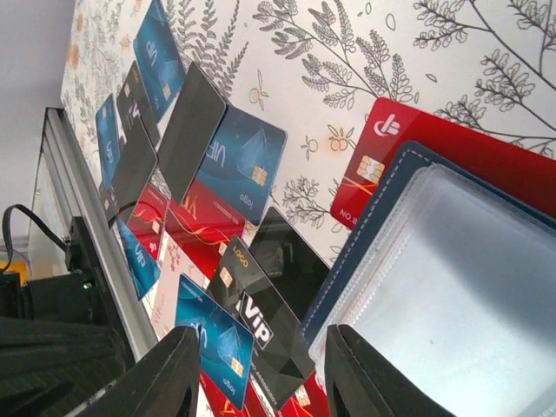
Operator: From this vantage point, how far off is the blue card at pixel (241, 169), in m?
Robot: 0.212 m
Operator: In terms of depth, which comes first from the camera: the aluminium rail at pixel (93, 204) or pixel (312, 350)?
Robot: pixel (312, 350)
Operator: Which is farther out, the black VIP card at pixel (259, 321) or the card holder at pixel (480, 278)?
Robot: the black VIP card
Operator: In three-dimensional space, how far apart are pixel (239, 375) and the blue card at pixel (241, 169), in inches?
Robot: 4.8 in
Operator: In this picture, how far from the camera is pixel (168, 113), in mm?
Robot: 271 mm
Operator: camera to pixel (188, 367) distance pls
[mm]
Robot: 86 mm
